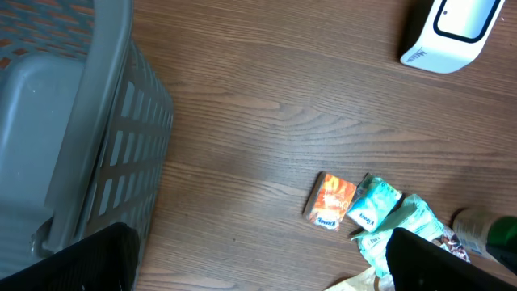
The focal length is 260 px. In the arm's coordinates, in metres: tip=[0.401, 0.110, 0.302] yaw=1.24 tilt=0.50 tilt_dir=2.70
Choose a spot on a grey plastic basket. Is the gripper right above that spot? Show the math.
Grey plastic basket: at (86, 101)
Going straight down, the gripper lands at: (246, 176)
Offset right in the picture ≈ -0.075 m
Offset up in the picture ≈ 0.053 m
Picture right, in the arm's axes = (cos(yaw), sin(yaw)) = (cos(1.24), sin(1.24)) = (0.325, 0.946)
Picture up, in the arm's axes = (-sin(yaw), cos(yaw)) = (-0.946, 0.325)
Move = offset right × picture right + offset up × picture up = -0.075 × (0.325, 0.946) + 0.053 × (-0.946, 0.325) = (-0.075, -0.054) m
Target = tip + move = (0.401, 0.110) + (-0.075, -0.054) = (0.326, 0.056) m
Distance to move = √((-0.075)² + (-0.054)²) = 0.092 m
Lined up (within 0.02 m)? 0.092 ≥ 0.02, so no
